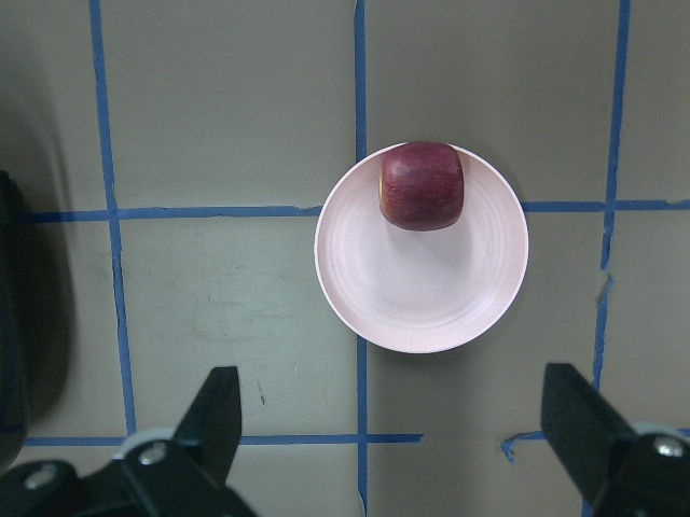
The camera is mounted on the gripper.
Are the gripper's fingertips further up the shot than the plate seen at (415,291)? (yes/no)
No.

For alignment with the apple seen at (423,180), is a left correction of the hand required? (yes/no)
no

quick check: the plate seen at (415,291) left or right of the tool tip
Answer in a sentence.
To center on the plate seen at (415,291), the arm must translate right.

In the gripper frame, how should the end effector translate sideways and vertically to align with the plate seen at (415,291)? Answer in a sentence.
In the gripper's frame, pointing the fingers straight at the plate seen at (415,291) calls for a shift of 4.1 centimeters to the right and 6.4 centimeters down.

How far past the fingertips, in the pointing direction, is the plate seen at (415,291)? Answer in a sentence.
Along the tool axis, the plate seen at (415,291) sits beyond the tool tip by 32.8 centimeters.

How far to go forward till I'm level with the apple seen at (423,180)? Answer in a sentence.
The apple seen at (423,180) lies ahead of the gripper tips, along the gripper axis, by 26.0 centimeters.

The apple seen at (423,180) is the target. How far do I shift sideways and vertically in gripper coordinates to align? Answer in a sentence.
The sideways and vertical offset from the gripper's axis to the apple seen at (423,180) is 3.8 centimeters to the right and 4.7 centimeters up.

